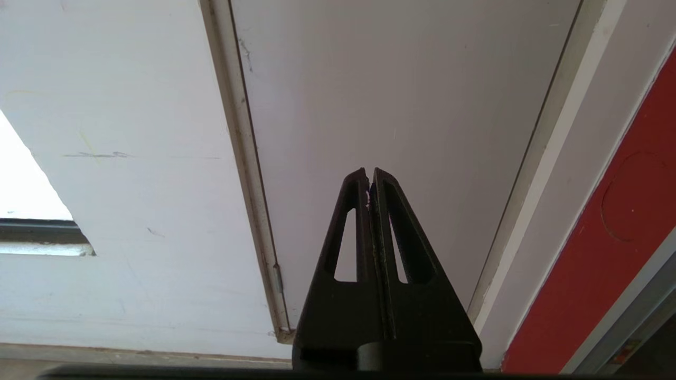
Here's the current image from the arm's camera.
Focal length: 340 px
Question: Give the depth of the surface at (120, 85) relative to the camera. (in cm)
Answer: ~59.0cm

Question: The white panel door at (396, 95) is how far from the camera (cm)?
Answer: ~59.6cm

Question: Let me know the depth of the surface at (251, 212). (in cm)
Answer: ~76.6cm

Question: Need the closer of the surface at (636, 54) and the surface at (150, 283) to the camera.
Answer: the surface at (636, 54)

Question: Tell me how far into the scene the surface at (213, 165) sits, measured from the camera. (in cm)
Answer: ~68.0cm

